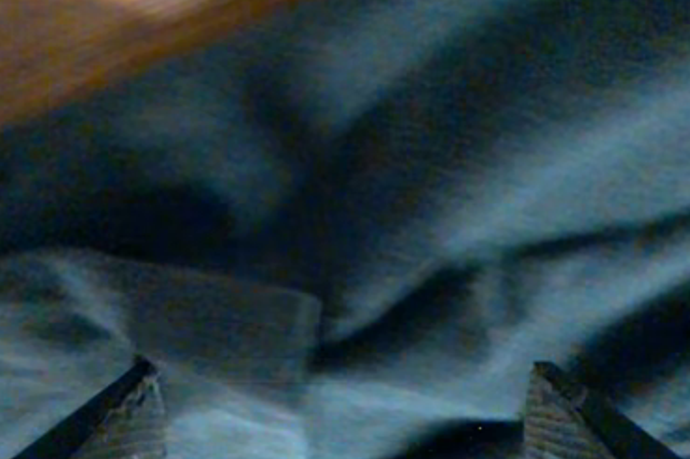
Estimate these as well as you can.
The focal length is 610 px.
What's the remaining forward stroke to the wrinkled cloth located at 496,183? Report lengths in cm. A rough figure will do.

I'd say 2 cm.

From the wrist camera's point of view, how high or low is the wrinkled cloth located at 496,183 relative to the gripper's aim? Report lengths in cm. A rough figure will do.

A correction of 3 cm up.

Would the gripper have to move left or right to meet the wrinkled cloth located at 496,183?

My answer: right.

